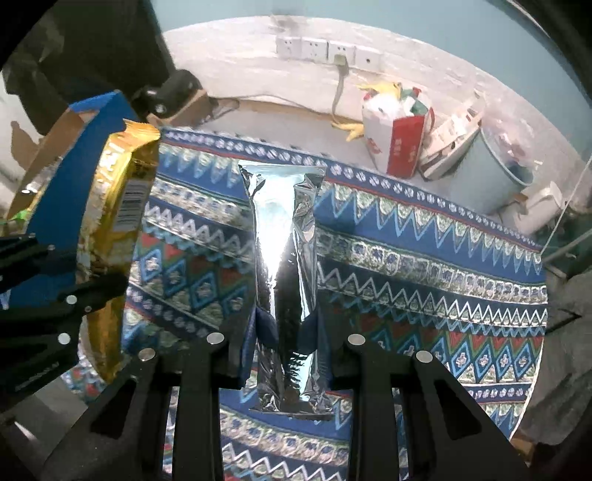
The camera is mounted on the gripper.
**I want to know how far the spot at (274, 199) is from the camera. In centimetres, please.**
10.9 cm

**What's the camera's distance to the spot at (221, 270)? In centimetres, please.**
22.1 cm

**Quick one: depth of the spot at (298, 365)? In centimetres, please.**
9.6 cm

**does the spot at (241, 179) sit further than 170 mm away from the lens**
yes

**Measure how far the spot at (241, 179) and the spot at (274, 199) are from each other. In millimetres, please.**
152 mm

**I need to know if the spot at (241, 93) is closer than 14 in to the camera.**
no

